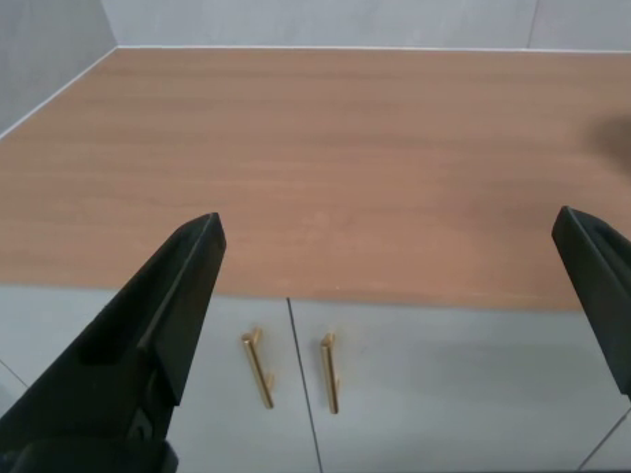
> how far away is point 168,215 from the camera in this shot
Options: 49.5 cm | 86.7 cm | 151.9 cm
49.5 cm
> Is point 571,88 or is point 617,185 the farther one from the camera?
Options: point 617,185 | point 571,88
point 571,88
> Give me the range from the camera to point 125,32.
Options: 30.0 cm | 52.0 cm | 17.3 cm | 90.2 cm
90.2 cm
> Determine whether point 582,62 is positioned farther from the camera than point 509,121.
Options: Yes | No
Yes
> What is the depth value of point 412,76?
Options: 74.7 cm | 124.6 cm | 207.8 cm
74.7 cm
